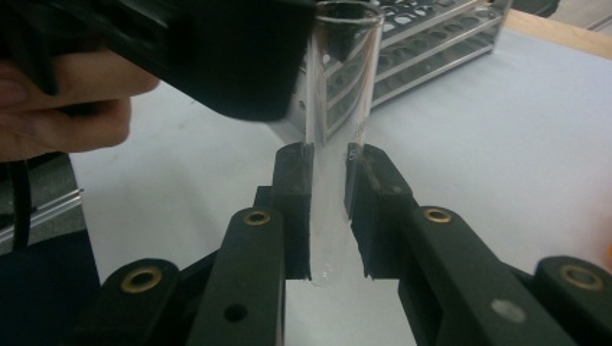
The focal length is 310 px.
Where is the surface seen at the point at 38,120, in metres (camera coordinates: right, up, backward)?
(-0.079, 0.016, -0.092)

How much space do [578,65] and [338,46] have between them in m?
0.381

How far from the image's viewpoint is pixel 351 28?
2.67 inches

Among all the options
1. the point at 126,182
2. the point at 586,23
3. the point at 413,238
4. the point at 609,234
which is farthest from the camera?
the point at 586,23

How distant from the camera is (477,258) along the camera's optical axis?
60 mm

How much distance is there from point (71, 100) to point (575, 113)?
359mm

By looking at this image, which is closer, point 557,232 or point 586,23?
point 557,232

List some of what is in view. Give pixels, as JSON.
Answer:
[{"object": "clear glass test tube", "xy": [335, 179]}]

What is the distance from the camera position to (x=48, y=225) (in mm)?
1195

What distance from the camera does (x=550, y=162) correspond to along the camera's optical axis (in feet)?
0.795

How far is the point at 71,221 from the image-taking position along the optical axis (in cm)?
119.9

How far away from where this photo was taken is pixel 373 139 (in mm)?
278

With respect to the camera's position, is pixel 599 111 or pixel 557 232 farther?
pixel 599 111

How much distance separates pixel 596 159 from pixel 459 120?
102 mm

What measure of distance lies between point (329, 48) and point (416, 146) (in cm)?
21.9

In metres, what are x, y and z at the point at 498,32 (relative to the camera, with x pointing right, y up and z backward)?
(0.205, 0.149, -0.330)

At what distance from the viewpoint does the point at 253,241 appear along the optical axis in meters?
0.065

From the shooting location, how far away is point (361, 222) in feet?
0.284
